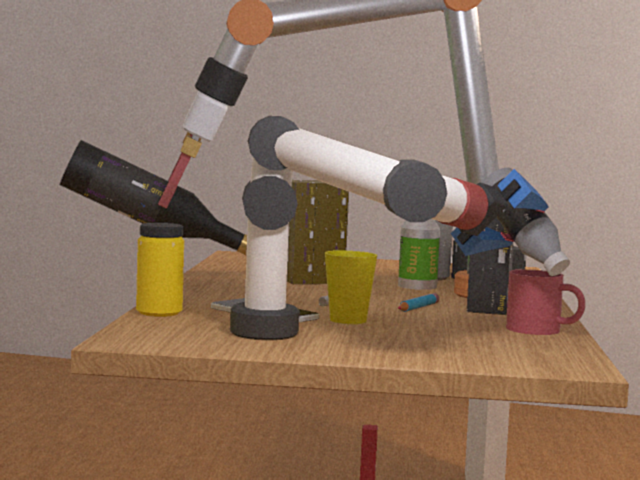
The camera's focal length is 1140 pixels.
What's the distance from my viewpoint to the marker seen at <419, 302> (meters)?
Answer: That's 1.66 metres.
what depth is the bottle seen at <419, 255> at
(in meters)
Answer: It's about 1.84 metres away.
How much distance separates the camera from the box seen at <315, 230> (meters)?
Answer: Approximately 1.84 metres.
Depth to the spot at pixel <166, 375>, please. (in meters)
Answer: 1.30 metres, roughly.
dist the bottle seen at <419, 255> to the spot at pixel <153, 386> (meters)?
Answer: Around 3.22 metres.
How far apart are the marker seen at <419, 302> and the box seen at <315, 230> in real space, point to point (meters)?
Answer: Close to 0.26 metres.
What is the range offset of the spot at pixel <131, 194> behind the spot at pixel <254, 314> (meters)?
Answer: By about 0.31 metres.
